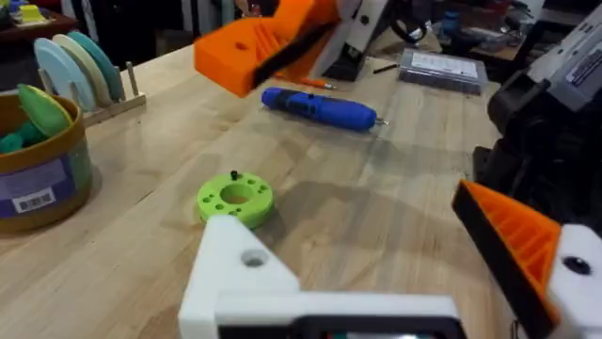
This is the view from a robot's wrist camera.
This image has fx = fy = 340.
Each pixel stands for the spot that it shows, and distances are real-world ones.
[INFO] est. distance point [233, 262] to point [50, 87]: 57.9 cm
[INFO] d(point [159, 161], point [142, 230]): 13.1 cm
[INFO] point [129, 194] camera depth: 41.6 cm
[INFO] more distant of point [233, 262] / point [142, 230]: point [142, 230]
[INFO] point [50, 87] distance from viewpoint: 54.3 cm
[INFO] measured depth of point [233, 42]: 20.6 cm
